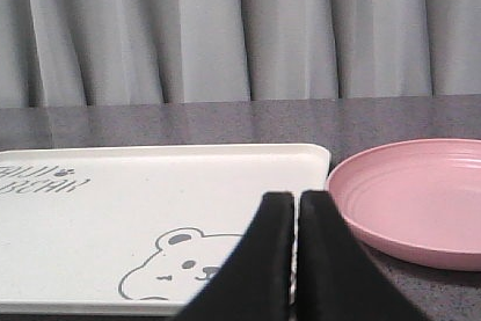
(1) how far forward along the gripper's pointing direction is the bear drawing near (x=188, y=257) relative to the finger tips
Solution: 238 millimetres in the pointing direction.
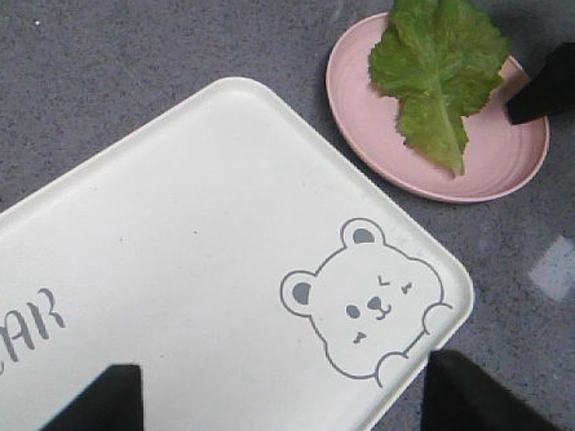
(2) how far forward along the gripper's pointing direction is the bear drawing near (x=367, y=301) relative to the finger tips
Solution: 311 millimetres in the pointing direction.
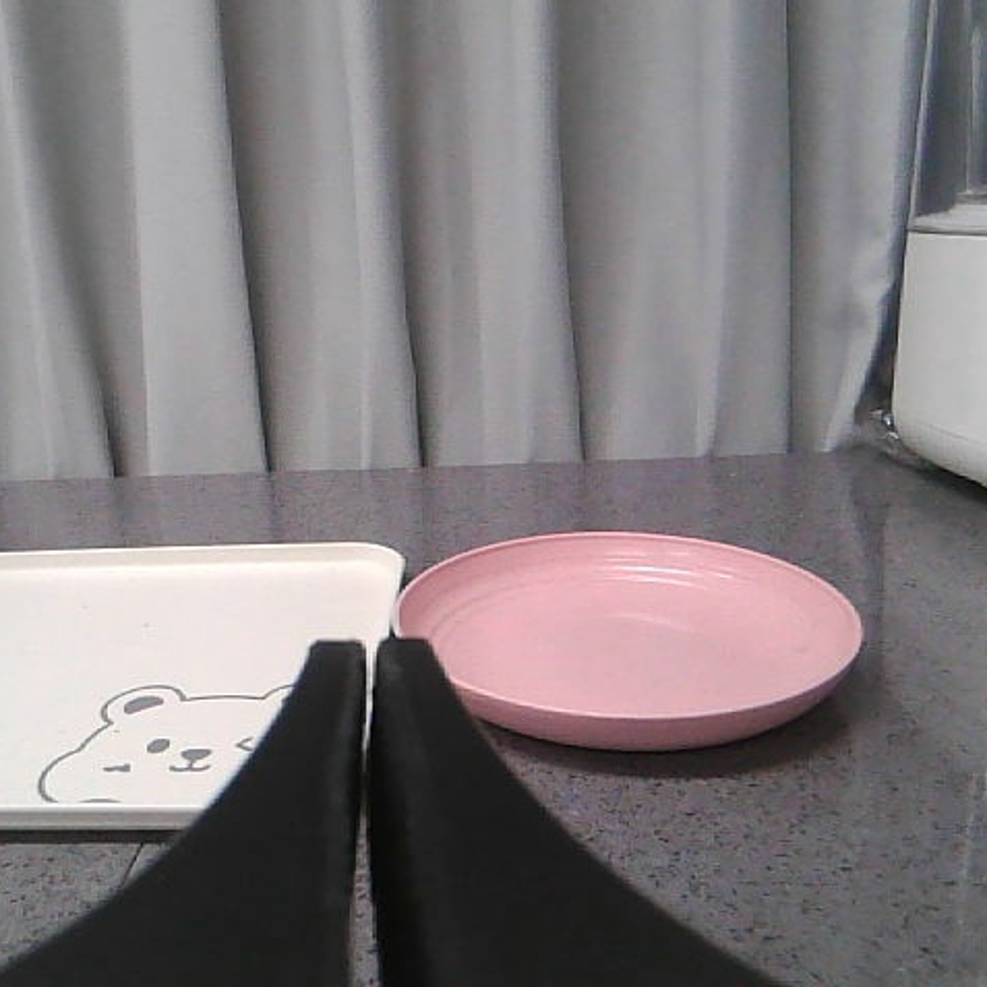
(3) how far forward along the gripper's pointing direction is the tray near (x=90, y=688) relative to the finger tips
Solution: 303 millimetres in the pointing direction.
